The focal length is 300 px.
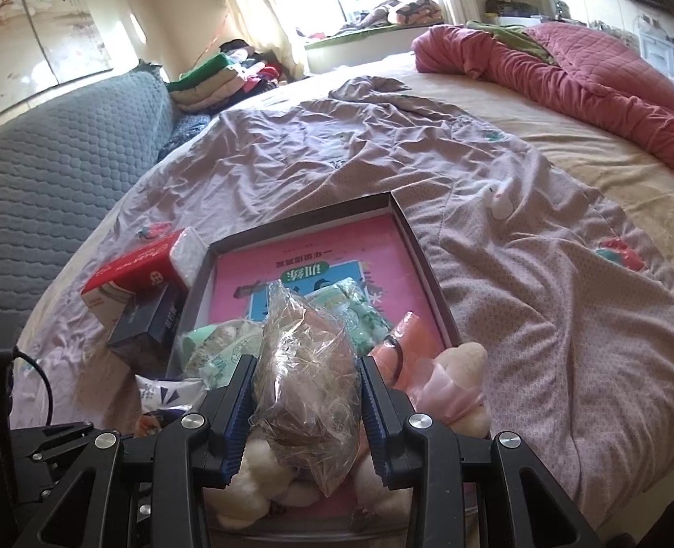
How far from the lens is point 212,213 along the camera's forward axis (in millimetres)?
495

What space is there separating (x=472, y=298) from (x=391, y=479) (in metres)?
0.179

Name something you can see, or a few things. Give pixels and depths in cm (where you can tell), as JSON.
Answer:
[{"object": "red quilt", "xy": [560, 57]}, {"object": "cream plush", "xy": [252, 482], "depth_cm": 13.1}, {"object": "grey padded headboard", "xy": [22, 179]}]

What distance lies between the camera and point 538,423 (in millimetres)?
147

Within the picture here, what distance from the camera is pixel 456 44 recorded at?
707 millimetres

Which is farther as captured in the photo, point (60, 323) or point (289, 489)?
point (60, 323)

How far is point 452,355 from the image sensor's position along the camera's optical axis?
0.483ft

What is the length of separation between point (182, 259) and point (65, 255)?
0.742 m

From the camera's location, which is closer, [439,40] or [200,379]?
[200,379]

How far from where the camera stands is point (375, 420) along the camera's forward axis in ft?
0.277

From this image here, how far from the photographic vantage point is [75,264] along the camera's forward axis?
58.6cm

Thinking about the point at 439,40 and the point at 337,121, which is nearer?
the point at 337,121

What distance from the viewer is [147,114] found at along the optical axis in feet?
3.947

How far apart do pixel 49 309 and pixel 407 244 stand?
734 millimetres

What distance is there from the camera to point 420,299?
0.248m

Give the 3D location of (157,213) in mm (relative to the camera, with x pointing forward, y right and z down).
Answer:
(582, -397, -139)

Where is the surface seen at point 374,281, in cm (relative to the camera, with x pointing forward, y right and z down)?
(27.6, 3.4, 0.6)

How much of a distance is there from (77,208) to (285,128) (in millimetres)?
747
